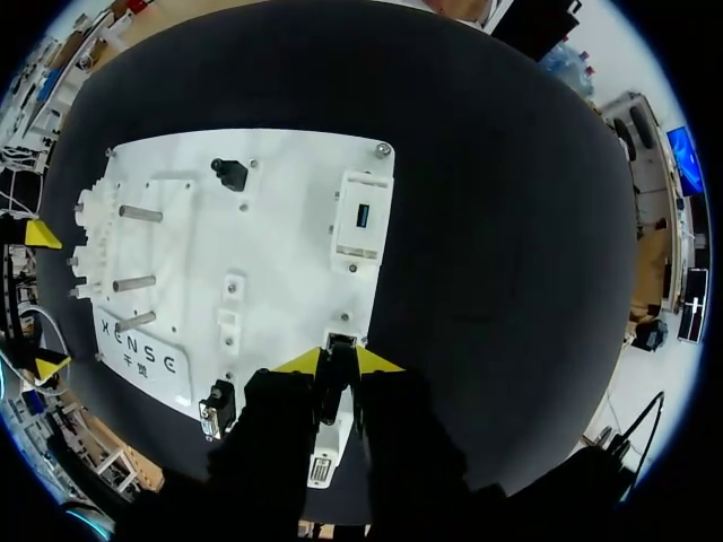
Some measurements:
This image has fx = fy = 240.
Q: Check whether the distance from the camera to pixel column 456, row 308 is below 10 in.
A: Yep.
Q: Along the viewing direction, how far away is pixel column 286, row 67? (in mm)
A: The camera is 147 mm from pixel column 286, row 67.
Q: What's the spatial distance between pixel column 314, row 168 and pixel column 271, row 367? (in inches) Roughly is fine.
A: The distance is about 5 in.
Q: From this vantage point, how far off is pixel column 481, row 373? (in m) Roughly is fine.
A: That's 0.16 m.
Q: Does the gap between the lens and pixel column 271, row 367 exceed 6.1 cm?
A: Yep.
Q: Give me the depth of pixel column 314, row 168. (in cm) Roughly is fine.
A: It's about 15 cm away.
